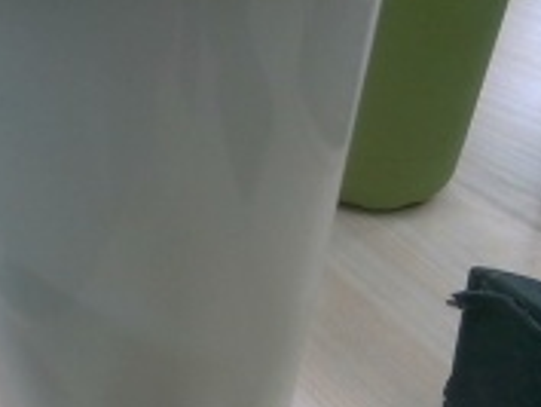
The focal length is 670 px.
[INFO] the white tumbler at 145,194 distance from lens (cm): 10.0
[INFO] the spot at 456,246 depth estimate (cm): 26.4
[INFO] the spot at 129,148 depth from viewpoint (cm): 9.6
